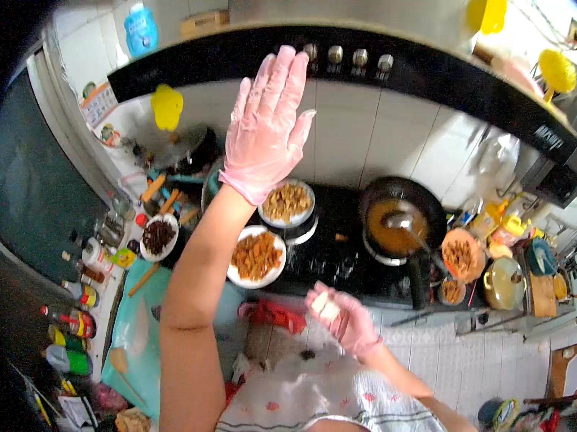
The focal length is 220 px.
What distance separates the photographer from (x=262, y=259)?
729 millimetres

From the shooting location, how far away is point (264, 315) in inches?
43.86

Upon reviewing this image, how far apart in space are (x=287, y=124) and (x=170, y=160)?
0.687 m

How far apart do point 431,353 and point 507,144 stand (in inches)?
57.46

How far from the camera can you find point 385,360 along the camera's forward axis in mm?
317

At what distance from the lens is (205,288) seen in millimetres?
258

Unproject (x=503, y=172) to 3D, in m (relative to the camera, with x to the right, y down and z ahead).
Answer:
(0.810, -0.185, 0.538)

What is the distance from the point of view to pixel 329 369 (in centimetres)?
33.3

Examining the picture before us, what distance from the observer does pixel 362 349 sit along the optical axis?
0.325m

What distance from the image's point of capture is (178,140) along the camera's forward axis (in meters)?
0.720

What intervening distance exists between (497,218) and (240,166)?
3.591 feet

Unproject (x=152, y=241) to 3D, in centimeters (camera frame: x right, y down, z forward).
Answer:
(-61.1, 10.6, 84.8)

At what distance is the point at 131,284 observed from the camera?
2.562ft

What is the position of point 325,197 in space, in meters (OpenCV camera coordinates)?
(0.144, -0.072, 0.856)

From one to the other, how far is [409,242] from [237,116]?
0.702 m

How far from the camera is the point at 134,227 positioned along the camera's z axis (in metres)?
0.869
